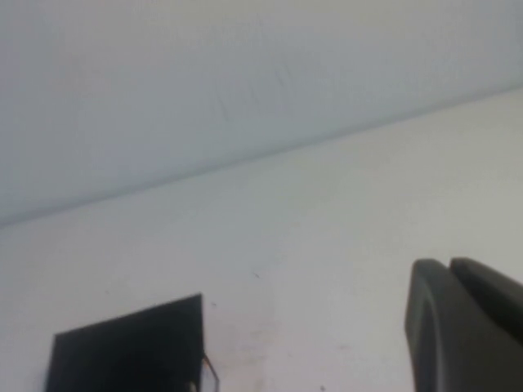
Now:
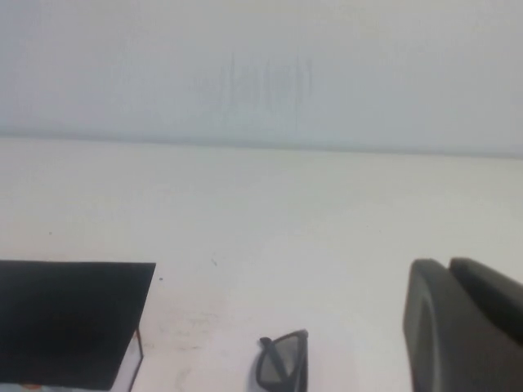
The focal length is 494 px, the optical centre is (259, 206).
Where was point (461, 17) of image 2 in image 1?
out of view
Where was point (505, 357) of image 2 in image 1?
on the gripper
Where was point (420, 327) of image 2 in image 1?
on the gripper
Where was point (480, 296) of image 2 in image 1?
on the gripper
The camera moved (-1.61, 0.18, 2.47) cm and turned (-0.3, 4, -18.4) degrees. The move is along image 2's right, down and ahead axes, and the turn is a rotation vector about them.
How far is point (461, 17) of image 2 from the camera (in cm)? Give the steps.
Same point in image 1: out of view, so can't triangulate
Depth by eye: about 63.1 cm
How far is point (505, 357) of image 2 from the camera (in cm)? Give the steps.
Same point in image 1: it moves with the camera, so can't triangulate
Depth by eye: about 7.5 cm
